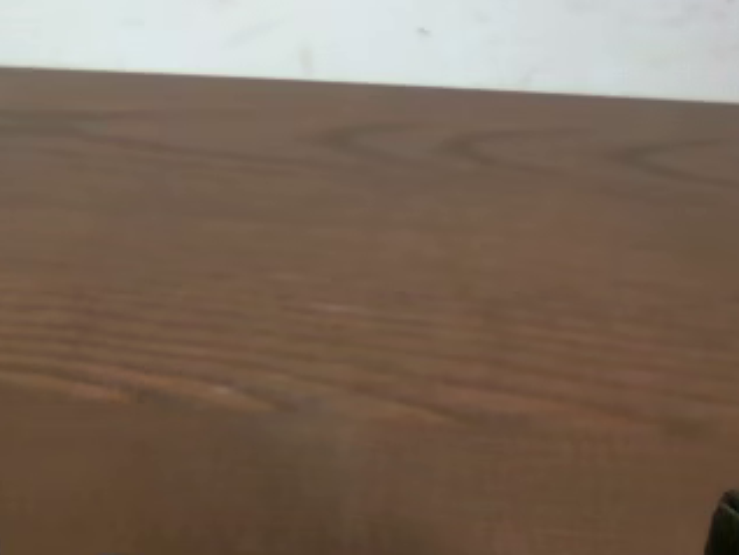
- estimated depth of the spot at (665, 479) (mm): 294
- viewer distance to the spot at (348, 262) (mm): 398
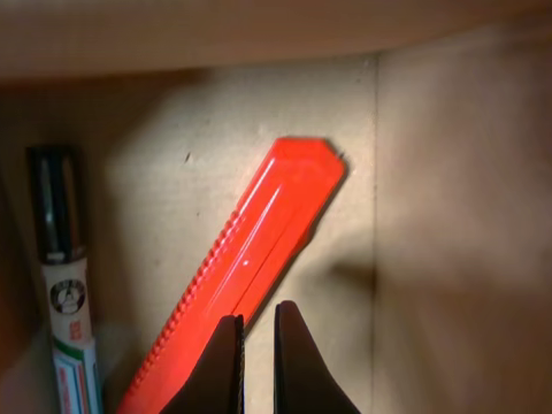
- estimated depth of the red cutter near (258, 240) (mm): 127
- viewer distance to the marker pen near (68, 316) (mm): 129
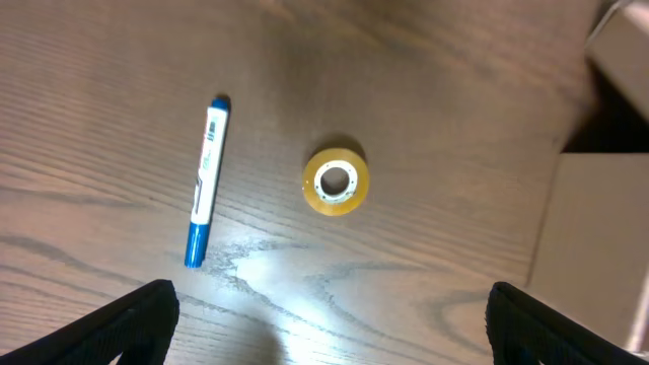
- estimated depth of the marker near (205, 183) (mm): 261
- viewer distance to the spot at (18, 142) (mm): 259
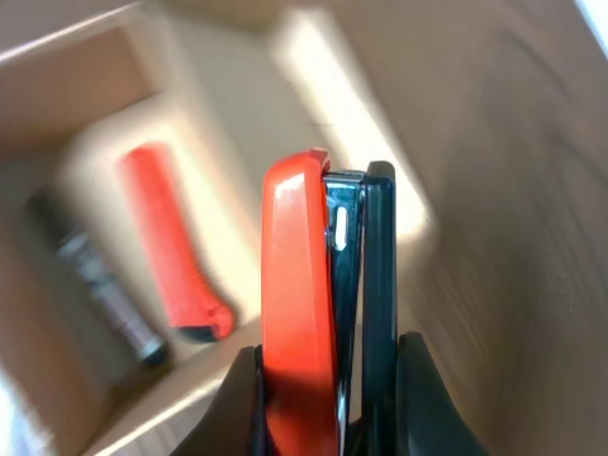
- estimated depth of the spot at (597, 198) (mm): 369
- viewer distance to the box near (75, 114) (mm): 285
